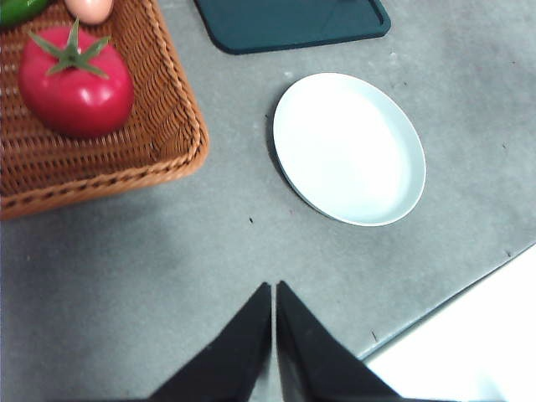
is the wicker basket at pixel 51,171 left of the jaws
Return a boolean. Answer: true
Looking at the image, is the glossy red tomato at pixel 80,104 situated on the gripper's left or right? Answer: Left, as far as I can tell.
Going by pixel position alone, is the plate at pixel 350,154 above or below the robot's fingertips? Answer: In the picture, the plate at pixel 350,154 is above the robot's fingertips.
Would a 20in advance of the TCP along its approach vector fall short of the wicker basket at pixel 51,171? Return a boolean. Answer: false
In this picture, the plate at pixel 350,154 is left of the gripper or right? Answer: Right, no doubt.
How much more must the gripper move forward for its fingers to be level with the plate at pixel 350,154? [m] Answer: Roughly 0.317m.
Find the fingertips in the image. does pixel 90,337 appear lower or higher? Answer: In the image, pixel 90,337 appears lower than the fingertips.
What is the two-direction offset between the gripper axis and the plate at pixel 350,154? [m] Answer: Move 0.085m to the right and 0.030m down.
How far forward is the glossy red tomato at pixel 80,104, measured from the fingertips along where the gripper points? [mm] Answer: Still 174mm.
